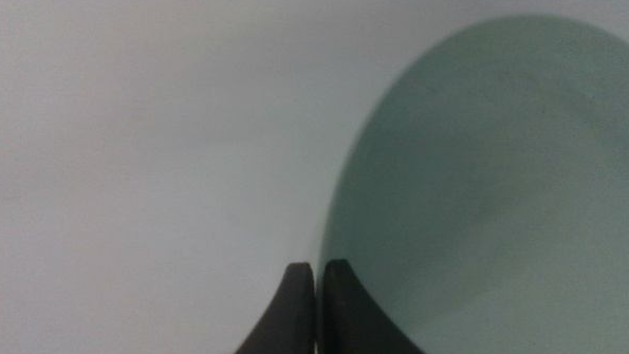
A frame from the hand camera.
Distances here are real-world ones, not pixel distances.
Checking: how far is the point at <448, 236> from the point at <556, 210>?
1.8 in.
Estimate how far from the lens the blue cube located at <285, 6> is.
Blue cube not visible.
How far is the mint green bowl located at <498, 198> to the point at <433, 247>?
1.2 in.
